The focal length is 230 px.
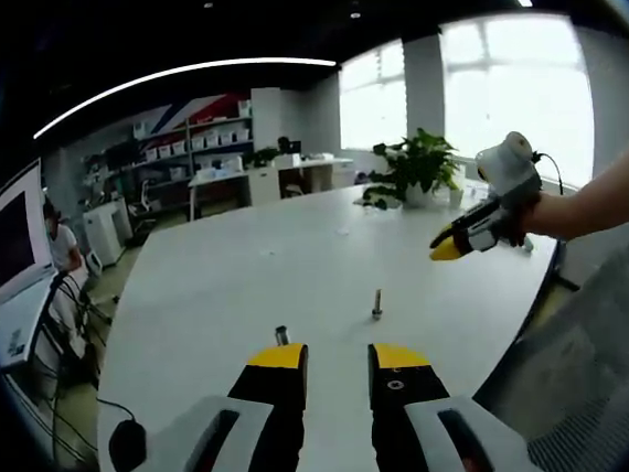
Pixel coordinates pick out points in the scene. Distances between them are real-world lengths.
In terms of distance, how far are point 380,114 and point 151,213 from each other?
4686mm

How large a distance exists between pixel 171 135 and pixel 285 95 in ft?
10.02

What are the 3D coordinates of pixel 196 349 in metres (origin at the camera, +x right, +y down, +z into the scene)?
(-0.213, 0.197, 0.343)

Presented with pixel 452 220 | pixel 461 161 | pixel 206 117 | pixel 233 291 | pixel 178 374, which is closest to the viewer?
pixel 178 374

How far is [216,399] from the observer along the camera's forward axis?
6.0 cm

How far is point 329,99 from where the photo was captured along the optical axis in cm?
451.1

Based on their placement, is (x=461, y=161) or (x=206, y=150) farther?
(x=206, y=150)

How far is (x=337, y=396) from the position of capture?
25.8 cm

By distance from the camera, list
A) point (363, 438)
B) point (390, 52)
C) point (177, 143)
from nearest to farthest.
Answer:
point (363, 438), point (390, 52), point (177, 143)

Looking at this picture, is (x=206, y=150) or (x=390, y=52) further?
(x=206, y=150)

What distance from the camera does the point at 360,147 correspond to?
4.05 metres

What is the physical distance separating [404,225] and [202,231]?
0.82 metres

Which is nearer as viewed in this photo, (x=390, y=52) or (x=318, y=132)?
(x=390, y=52)

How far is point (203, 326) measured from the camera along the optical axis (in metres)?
0.40

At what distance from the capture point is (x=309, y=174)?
386.4 cm

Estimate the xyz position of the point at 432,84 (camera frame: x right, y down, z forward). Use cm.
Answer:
(141.0, -191.5, 219.0)

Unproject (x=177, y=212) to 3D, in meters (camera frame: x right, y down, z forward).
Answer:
(-3.022, -0.532, 4.484)

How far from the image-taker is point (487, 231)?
22.0 centimetres

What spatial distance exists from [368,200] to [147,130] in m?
6.06

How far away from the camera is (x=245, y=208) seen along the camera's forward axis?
1179 millimetres

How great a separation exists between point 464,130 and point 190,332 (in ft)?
9.58

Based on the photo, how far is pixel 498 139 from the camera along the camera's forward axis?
5.627ft

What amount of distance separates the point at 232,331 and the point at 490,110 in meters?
2.79
